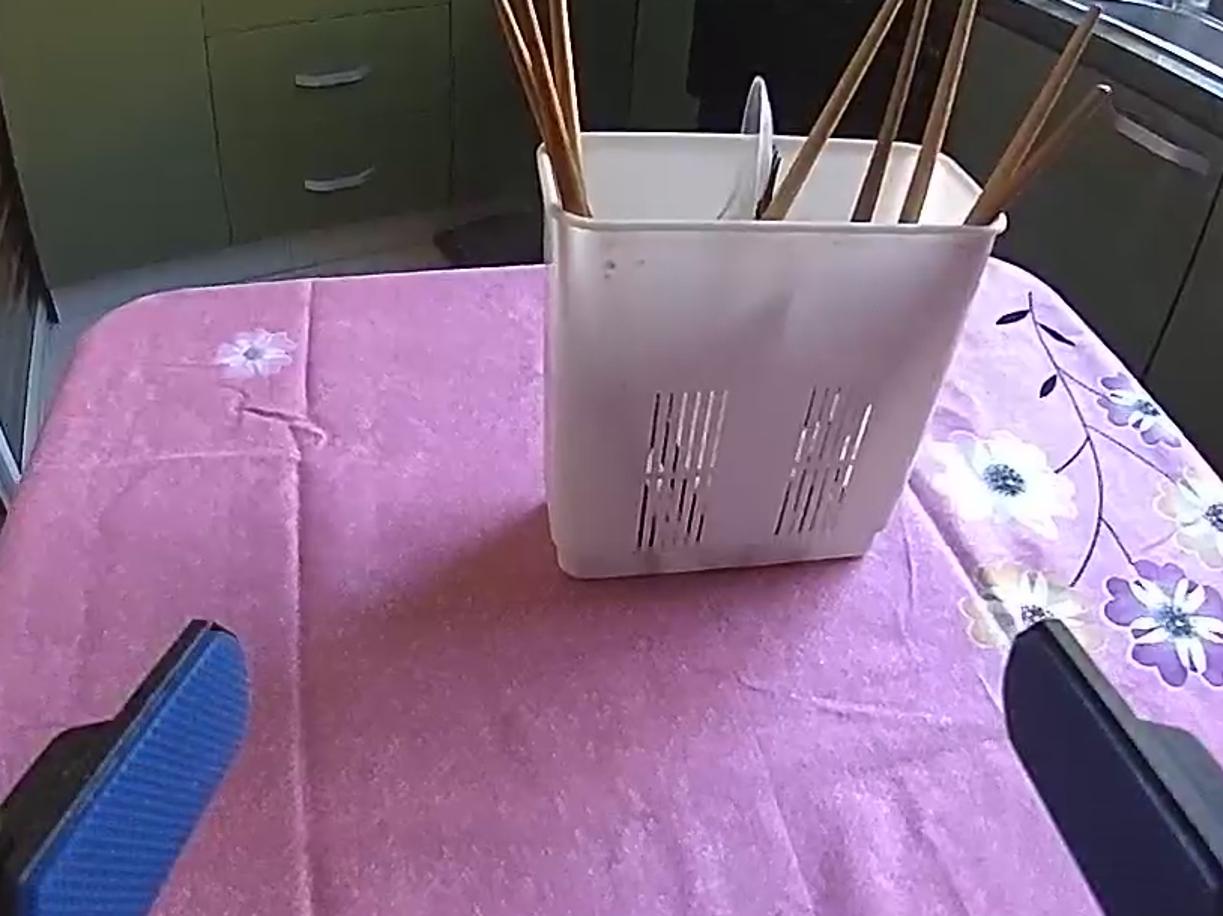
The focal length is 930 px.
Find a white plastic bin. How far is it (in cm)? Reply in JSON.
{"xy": [745, 379], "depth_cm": 29.4}
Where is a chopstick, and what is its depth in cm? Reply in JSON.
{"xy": [870, 189], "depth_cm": 31.0}
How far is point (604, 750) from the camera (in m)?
0.292
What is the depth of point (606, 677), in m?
0.316
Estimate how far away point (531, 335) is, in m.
0.478
